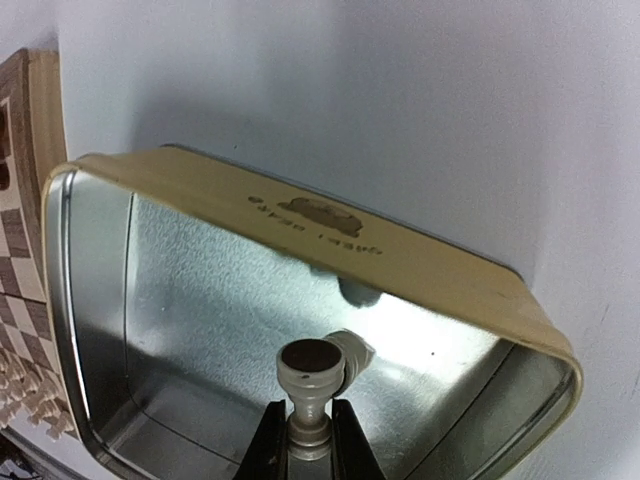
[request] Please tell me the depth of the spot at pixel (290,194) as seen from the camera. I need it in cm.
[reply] The spot at pixel (290,194) sits about 11.6 cm away.
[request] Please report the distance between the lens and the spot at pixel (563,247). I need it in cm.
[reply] I'd say 11.1 cm.
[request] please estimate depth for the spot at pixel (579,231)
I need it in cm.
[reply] Close to 10.8 cm.
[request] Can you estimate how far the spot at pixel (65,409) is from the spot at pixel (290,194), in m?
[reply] I'd say 0.256 m.
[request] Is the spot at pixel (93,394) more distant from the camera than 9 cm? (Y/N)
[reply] Y.
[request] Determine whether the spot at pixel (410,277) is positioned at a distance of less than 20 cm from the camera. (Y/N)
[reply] Y.
